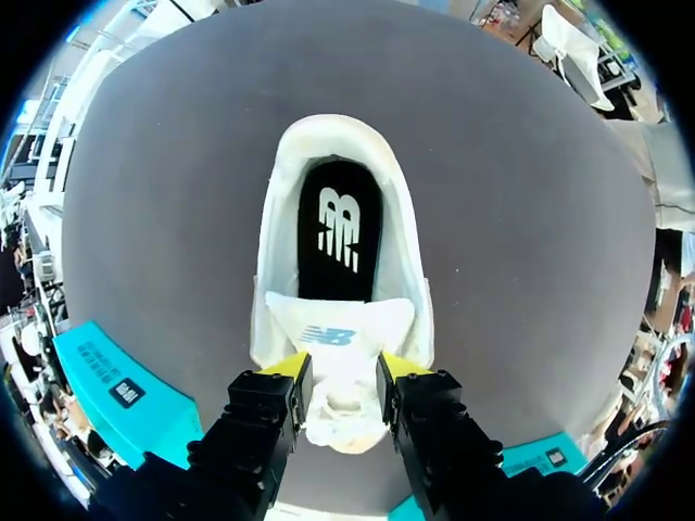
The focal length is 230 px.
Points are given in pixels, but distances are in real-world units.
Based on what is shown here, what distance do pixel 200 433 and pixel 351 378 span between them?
36.0 cm

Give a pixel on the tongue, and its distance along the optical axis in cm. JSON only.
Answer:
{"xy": [339, 337], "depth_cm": 12.0}

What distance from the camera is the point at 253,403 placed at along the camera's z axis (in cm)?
6.9

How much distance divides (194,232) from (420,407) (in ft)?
0.836

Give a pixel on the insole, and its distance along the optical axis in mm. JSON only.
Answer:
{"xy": [339, 224], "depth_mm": 157}

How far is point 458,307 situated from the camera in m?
0.204

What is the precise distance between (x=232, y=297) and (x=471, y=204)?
0.840 feet

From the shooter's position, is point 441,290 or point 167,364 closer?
point 441,290

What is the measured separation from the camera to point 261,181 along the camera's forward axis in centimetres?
19.9

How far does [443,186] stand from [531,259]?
132 millimetres

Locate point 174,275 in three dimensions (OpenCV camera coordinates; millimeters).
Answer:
(-206, 11, 221)

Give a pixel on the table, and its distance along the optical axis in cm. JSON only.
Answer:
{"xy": [522, 217], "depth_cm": 18.6}

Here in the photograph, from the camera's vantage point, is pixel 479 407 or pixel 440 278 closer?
pixel 440 278

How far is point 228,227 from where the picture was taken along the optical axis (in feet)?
0.681

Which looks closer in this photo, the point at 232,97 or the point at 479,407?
the point at 232,97

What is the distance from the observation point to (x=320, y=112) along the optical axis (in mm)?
185

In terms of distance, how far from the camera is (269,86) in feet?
0.596

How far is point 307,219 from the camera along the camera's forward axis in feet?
0.513

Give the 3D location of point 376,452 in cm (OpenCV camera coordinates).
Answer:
(4.3, 26.1, 24.2)

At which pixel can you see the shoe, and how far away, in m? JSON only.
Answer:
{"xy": [343, 284], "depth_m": 0.164}

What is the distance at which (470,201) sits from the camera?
7.42 inches
